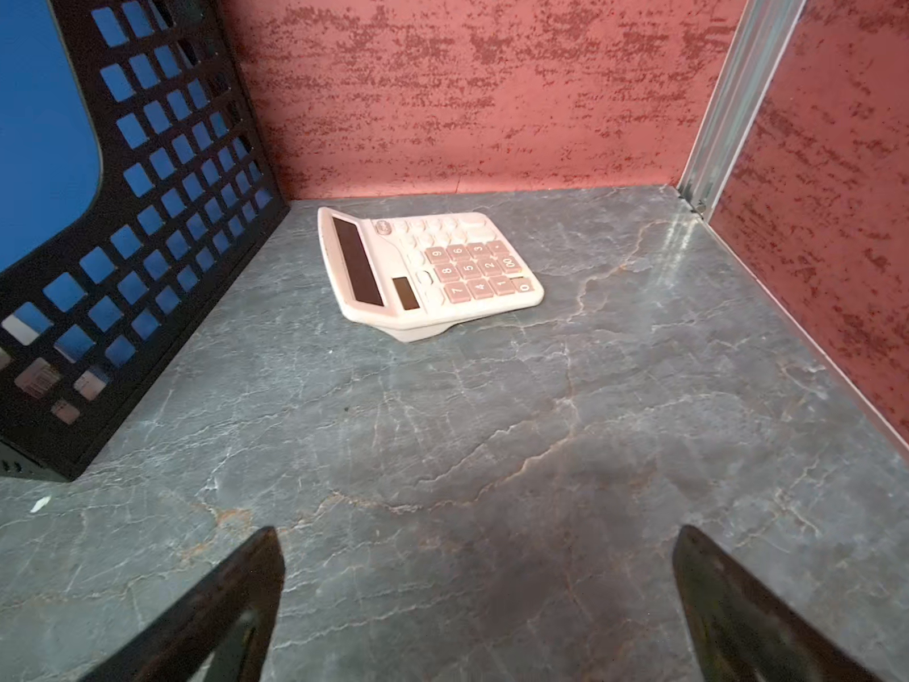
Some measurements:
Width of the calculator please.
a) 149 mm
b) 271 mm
a)
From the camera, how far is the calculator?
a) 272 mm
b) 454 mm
a)
